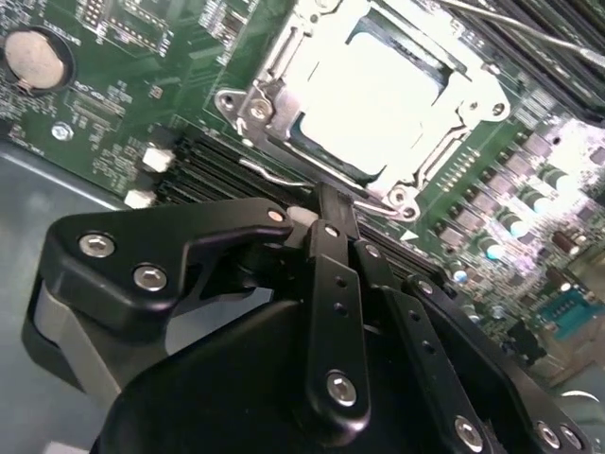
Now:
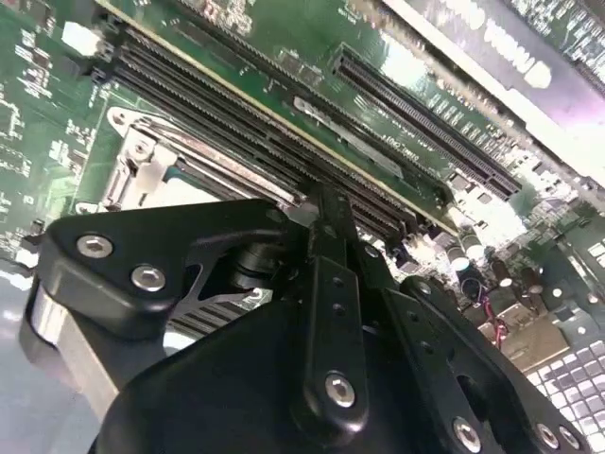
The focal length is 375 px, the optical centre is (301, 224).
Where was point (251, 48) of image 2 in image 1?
out of view
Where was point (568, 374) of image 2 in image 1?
out of view
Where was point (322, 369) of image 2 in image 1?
on the gripper
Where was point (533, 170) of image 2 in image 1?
out of view
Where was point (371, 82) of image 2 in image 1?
out of view
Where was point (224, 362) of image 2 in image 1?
on the gripper
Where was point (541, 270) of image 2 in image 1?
out of view
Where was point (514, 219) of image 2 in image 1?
out of view
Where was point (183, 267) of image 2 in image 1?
on the gripper
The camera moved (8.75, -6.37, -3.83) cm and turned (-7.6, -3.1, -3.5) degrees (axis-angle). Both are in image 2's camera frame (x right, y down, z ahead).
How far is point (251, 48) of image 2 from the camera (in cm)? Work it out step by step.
Match in image 1: out of view, so can't triangulate
Depth ≈ 13.3 cm
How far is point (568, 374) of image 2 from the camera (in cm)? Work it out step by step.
Match in image 1: out of view, so can't triangulate
Depth ≈ 16.2 cm
